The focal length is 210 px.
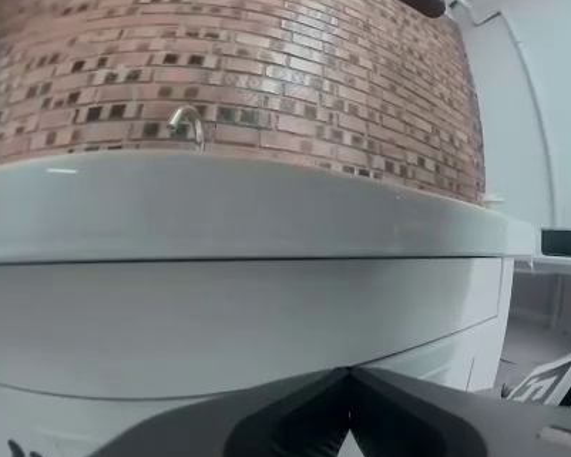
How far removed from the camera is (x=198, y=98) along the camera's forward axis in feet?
1.892

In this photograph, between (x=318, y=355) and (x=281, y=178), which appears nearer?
(x=281, y=178)

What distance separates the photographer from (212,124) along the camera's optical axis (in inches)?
22.97

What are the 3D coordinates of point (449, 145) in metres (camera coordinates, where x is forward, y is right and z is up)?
(0.820, 0.746, 0.438)

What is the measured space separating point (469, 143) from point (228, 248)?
1345 mm

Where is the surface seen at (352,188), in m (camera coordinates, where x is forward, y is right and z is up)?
(0.117, 0.036, 0.023)

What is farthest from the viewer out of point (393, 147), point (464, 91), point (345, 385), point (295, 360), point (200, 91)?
point (464, 91)

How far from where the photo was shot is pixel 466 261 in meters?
0.168

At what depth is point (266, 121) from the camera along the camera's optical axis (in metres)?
0.619

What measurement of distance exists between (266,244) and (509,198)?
1344 mm

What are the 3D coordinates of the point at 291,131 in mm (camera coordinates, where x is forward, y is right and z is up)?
(635, 8, 287)

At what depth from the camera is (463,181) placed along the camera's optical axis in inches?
32.94

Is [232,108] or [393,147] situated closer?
[232,108]

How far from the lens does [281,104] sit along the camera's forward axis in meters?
0.632

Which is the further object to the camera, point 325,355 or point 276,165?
point 325,355

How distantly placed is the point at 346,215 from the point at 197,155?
0.080m

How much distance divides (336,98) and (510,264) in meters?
0.703

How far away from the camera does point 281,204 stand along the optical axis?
108 mm

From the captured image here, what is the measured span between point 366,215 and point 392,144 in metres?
0.765

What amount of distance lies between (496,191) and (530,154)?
0.923 feet

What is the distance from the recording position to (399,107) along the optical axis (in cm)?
74.8

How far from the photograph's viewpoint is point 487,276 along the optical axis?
0.183 metres

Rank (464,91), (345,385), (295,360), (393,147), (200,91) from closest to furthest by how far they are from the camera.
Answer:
(345,385) < (295,360) < (200,91) < (393,147) < (464,91)
